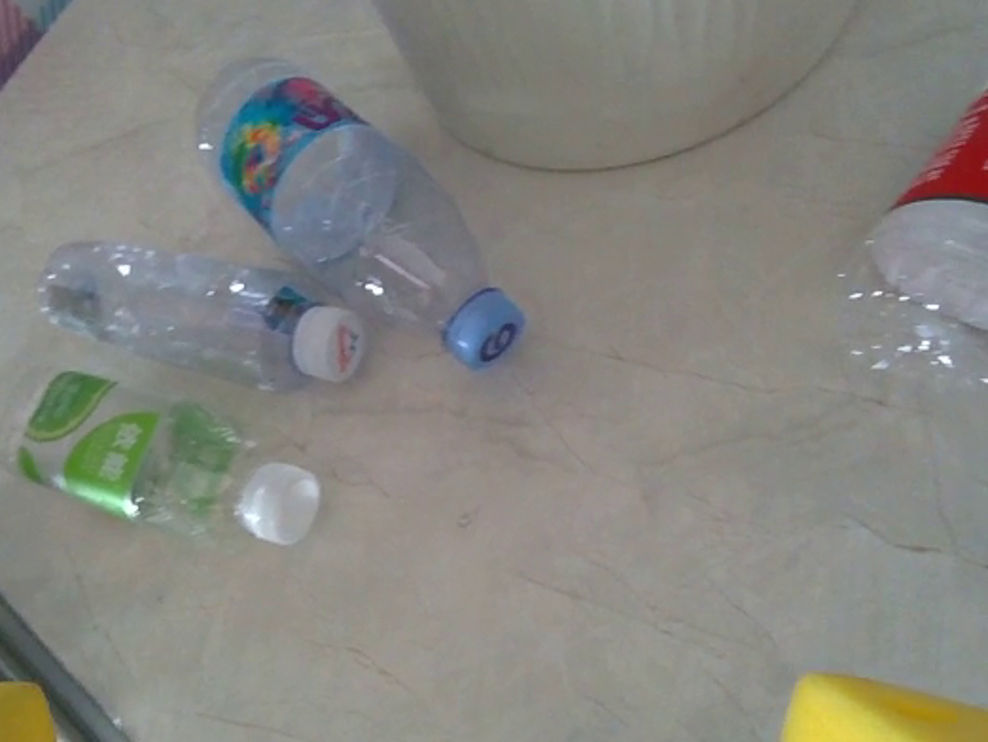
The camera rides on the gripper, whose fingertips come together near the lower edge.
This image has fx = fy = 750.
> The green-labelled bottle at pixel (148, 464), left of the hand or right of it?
left
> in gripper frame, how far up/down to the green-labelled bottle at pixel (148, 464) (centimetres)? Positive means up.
-7
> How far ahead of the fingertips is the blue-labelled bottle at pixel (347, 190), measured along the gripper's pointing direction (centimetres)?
26
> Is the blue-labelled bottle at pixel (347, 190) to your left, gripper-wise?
Yep.
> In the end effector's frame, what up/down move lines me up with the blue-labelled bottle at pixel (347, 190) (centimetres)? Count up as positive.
3
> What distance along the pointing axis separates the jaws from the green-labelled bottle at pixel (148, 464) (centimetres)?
21
